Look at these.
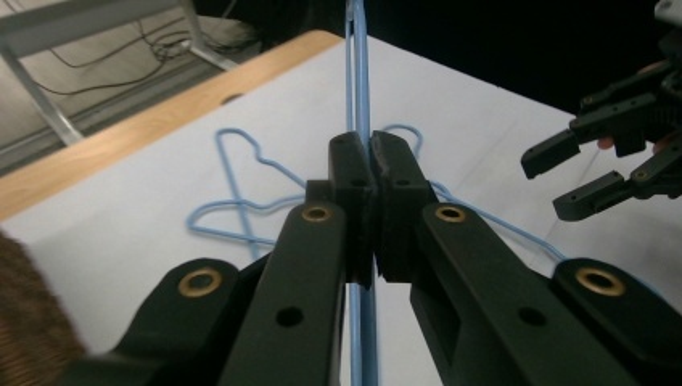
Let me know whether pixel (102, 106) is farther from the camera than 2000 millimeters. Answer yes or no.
No
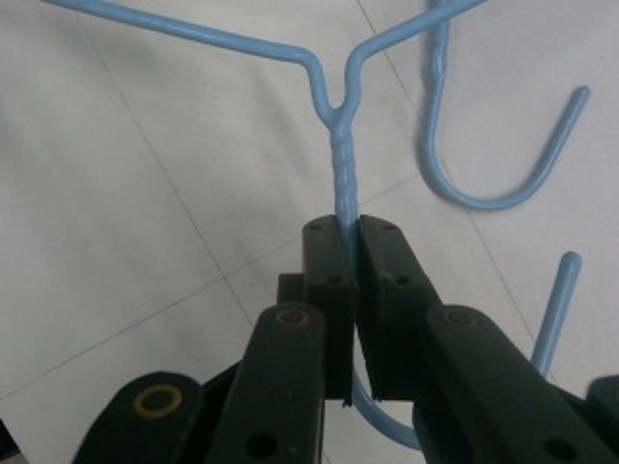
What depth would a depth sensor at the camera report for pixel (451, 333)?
Around 66 millimeters
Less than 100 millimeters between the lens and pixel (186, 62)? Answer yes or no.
No
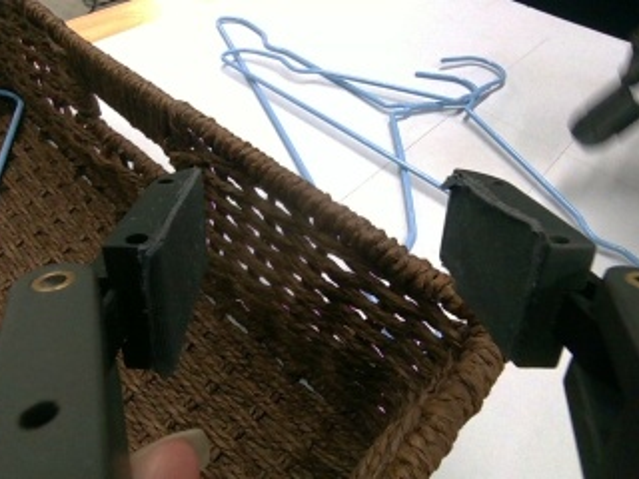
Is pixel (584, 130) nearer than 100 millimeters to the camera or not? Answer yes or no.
No
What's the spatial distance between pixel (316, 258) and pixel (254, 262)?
Around 40 millimeters
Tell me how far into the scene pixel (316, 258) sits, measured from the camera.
Around 157 millimeters
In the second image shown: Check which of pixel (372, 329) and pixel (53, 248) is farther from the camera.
Pixel (53, 248)
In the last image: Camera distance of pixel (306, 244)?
Around 156 millimeters
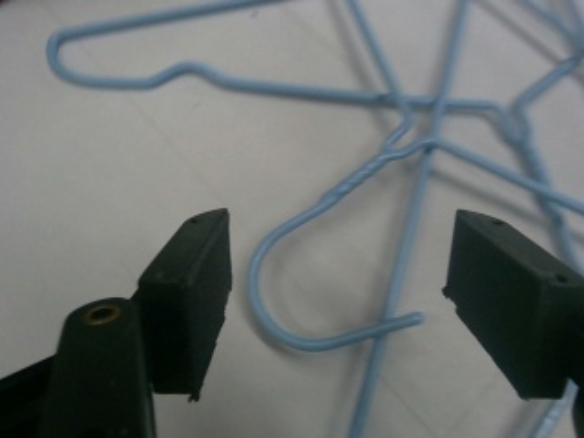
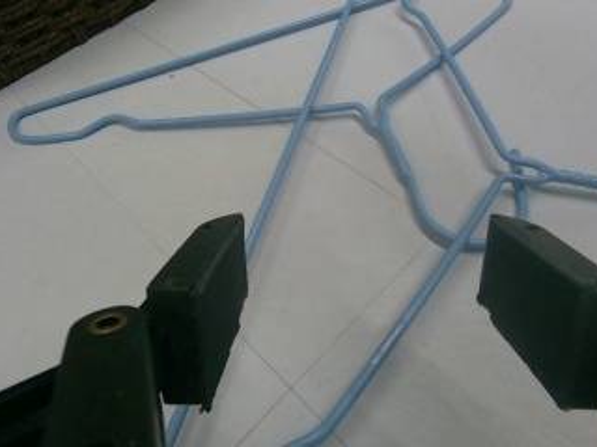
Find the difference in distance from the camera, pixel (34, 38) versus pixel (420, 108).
Around 67 millimeters
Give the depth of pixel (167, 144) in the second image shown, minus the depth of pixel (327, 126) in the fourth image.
-26 millimeters
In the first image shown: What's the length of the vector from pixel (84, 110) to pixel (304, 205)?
Around 1856 millimeters
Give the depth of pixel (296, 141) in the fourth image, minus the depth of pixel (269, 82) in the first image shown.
-312 millimeters
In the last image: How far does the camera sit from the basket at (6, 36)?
Around 271 millimeters
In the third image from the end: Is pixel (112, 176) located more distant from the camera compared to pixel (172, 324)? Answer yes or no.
Yes
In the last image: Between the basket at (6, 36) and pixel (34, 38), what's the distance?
Around 15 millimeters
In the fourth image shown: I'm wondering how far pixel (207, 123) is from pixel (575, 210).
Around 168 millimeters
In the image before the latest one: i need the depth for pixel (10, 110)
Around 182 millimeters
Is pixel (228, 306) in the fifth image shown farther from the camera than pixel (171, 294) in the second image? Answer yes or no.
No
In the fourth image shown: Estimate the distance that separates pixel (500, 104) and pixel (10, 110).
Around 228 millimeters
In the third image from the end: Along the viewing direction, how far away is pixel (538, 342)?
Around 86 millimeters
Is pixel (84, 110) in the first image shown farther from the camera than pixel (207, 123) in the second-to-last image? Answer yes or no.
Yes
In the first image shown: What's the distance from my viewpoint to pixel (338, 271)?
Around 63 millimeters
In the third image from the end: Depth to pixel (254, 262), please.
Around 186 millimeters
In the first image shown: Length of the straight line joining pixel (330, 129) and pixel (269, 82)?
Around 137 millimeters
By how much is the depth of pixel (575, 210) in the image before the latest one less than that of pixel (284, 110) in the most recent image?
56 millimeters
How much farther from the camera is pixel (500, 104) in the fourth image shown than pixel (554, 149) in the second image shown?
35 millimeters
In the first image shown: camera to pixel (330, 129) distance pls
Around 421 millimeters
